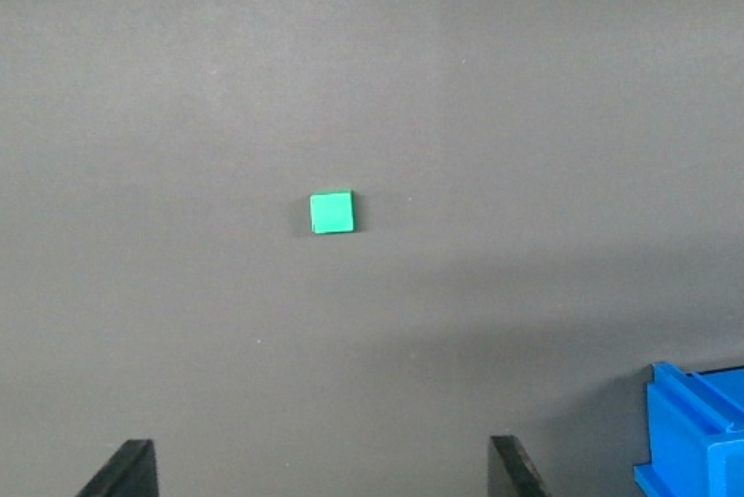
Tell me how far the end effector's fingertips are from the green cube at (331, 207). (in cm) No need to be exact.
40 centimeters
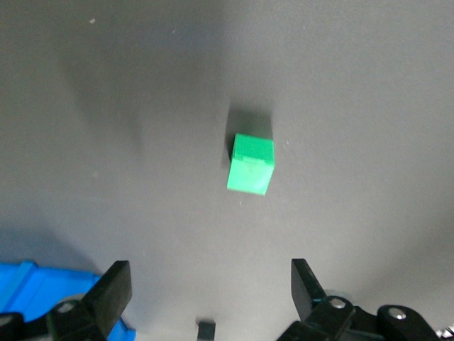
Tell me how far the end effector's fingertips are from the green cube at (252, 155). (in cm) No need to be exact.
10 centimeters
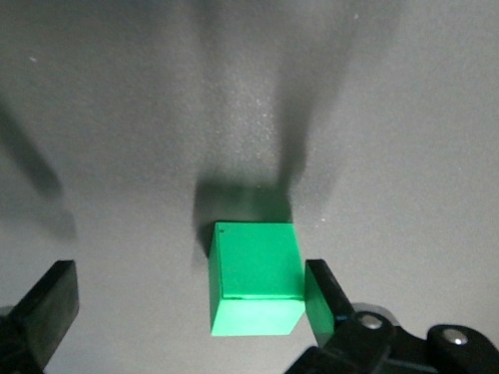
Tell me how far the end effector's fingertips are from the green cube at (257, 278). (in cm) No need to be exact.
3 centimeters
